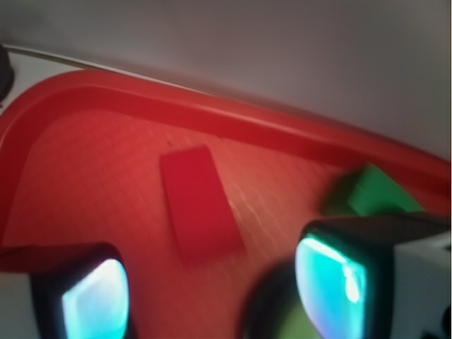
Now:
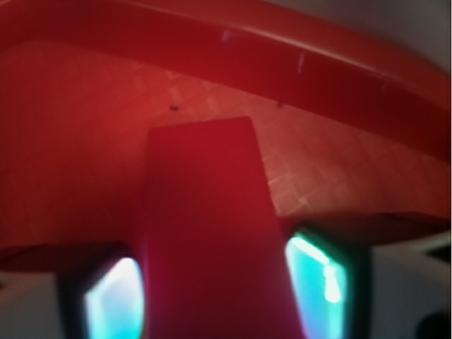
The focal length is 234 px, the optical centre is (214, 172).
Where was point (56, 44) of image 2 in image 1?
[104, 118]
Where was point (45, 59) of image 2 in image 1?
[98, 127]
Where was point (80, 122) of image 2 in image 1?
[123, 160]
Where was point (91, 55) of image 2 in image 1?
[124, 125]
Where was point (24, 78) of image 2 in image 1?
[87, 137]
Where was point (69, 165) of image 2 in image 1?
[119, 183]
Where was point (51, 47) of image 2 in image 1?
[100, 120]
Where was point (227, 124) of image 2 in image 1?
[197, 157]
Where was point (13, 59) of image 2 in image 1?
[77, 127]
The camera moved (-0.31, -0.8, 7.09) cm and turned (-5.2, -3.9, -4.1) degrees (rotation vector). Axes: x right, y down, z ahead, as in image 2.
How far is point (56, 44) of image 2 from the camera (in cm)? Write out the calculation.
Match in image 1: (104, 118)
Lens distortion: too large to triangulate
Estimated depth ≈ 7.3 cm
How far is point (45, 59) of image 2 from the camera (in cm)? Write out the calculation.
Match in image 1: (98, 127)
Lens distortion: too large to triangulate
Estimated depth ≈ 7.3 cm
